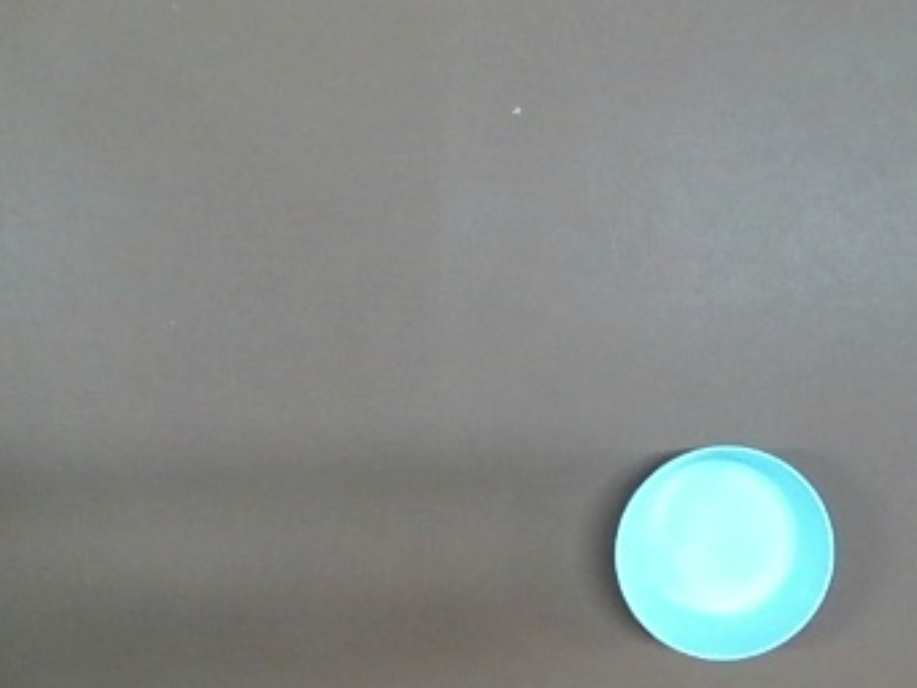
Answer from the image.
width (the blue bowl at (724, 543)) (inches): 5
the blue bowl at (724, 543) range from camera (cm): 61
